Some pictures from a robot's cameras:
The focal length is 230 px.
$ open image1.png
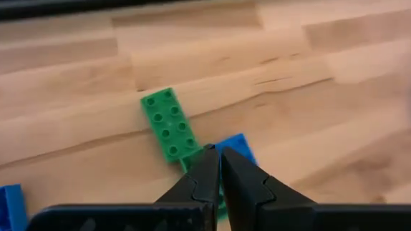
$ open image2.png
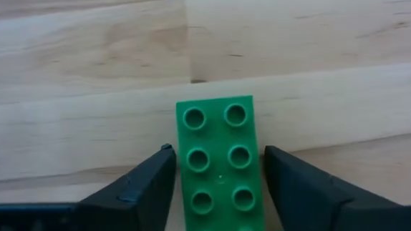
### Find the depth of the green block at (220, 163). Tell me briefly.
About 91 mm from the camera.

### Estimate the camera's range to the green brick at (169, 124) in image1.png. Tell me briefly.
Roughly 208 mm from the viewpoint.

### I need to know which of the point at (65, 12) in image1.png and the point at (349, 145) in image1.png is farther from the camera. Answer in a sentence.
The point at (349, 145) in image1.png is further away.

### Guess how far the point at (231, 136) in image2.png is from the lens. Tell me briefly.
90 mm from the camera.

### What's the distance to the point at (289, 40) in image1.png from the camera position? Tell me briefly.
About 286 mm.

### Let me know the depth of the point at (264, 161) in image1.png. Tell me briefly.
Roughly 242 mm from the viewpoint.

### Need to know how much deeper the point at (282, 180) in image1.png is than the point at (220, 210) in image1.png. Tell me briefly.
Estimated 41 mm.

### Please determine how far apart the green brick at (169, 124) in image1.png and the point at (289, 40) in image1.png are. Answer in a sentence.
They're about 185 mm apart.

